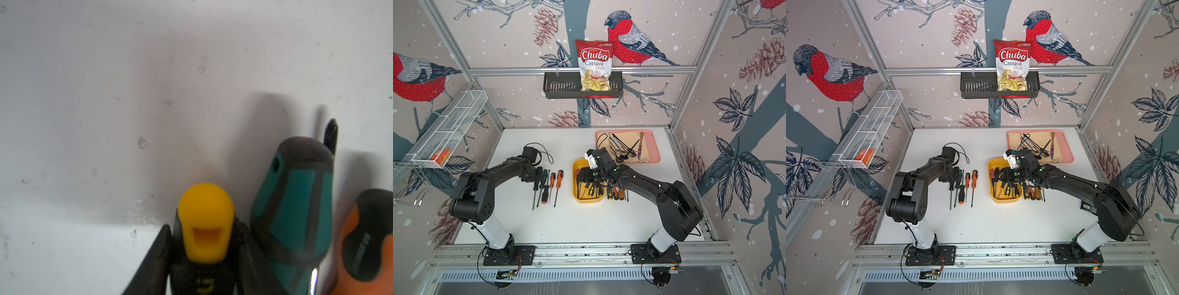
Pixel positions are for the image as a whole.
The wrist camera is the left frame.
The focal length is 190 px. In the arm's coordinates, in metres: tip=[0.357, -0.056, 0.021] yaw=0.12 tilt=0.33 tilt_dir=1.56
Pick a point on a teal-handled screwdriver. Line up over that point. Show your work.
Teal-handled screwdriver: pixel (295, 201)
Where the gripper would land: (202, 231)
Gap right in the picture ~ 0.035 m
Gap up in the picture ~ 0.026 m
Picture right, in the arm's axes = (cos(yaw), sin(yaw)) = (cos(0.12), sin(0.12)) = (0.993, 0.120)
Picture up, in the arm's axes = (-sin(yaw), cos(yaw)) = (-0.120, 0.993)
Move = gap right * picture right + gap up * picture up = 0.035 * (0.993, 0.120) + 0.026 * (-0.120, 0.993) = (0.032, 0.030) m
Goal = tip + move = (0.357, -0.056) + (0.032, 0.030) = (0.389, -0.026) m
Distance to move = sqrt(0.032**2 + 0.030**2) = 0.044 m
Lined up to begin with (within 0.02 m)? 0.044 >= 0.02, so no
